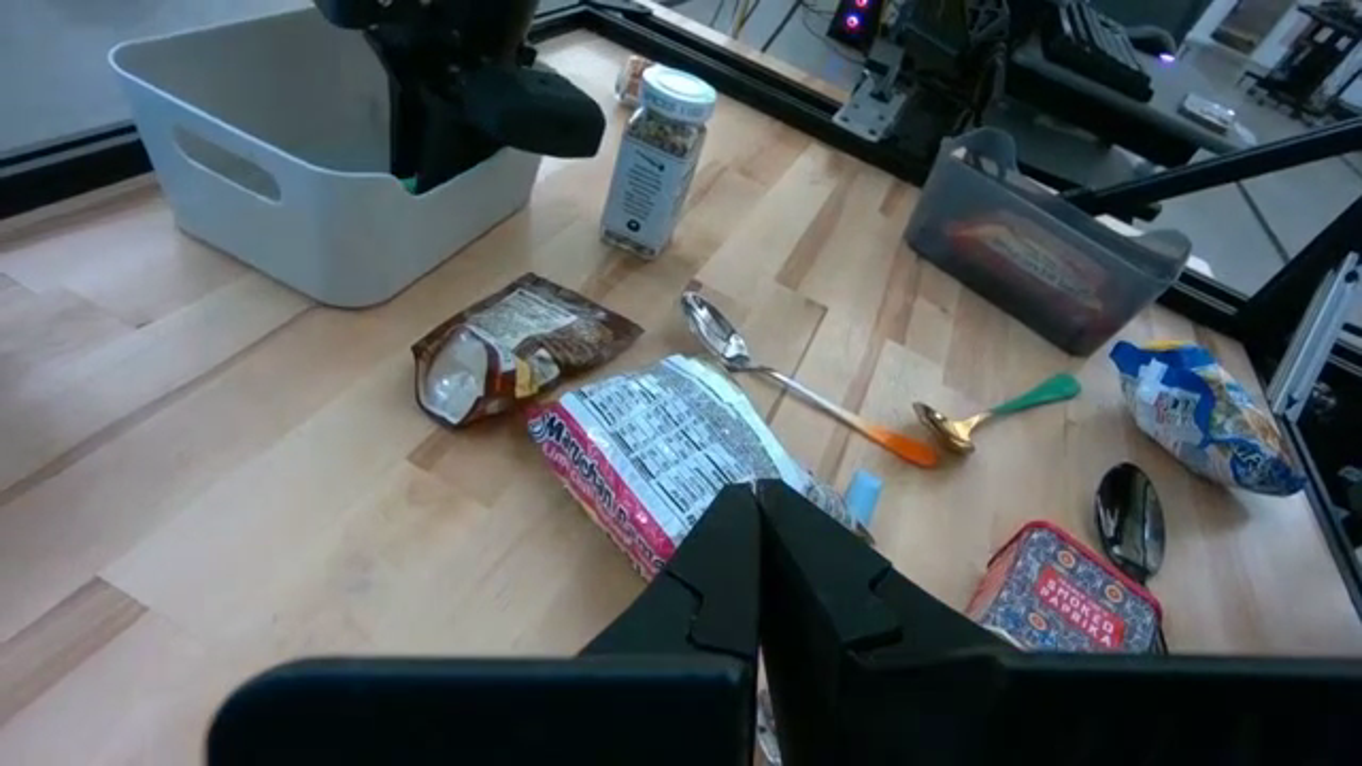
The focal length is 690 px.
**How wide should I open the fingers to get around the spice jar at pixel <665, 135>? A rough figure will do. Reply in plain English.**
4 centimeters or so.

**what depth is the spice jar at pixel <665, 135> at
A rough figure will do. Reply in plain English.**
It's about 39 centimeters away.

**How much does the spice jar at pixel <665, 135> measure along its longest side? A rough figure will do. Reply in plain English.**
Roughly 11 centimeters at its longest.

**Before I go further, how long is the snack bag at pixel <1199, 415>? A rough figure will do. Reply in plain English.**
Roughly 13 centimeters at its longest.

